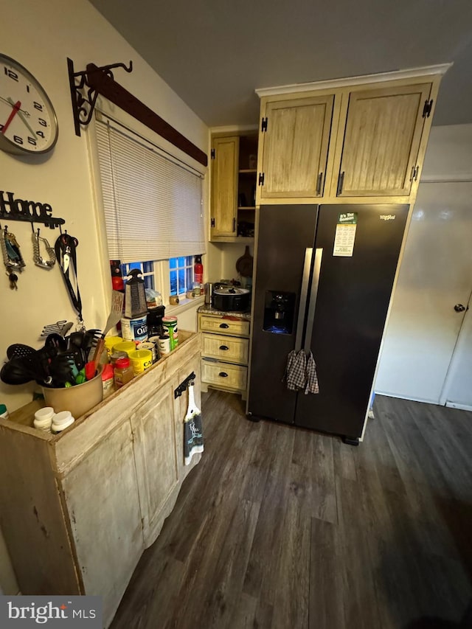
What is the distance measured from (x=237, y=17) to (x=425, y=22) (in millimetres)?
877

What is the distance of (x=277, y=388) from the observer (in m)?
2.05

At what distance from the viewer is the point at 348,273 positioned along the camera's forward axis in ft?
5.51

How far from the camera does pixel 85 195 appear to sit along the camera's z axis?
114cm

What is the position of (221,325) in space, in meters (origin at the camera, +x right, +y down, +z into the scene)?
(-0.14, 0.11, 2.35)

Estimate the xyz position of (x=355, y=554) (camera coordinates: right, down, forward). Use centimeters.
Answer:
(61, 123, 126)

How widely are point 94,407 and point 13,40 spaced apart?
4.13 feet

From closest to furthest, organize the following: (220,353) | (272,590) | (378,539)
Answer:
(272,590) → (378,539) → (220,353)

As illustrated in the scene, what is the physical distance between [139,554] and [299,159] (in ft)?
8.00

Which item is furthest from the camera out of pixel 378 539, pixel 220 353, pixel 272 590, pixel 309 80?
pixel 220 353

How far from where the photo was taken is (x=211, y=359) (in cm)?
248

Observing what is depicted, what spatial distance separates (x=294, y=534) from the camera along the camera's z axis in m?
1.34

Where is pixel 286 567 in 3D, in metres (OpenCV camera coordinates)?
(0.25, 1.23, 1.20)

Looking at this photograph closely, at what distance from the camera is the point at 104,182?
1.24 metres

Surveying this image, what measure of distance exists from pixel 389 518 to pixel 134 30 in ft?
9.71

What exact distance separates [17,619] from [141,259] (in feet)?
5.21

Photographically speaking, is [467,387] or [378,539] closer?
[378,539]

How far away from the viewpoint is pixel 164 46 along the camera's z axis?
1.32 meters

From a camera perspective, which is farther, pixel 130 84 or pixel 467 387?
pixel 467 387

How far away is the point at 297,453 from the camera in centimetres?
188

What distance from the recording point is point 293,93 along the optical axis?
165 centimetres

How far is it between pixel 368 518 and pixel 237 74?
2807 millimetres
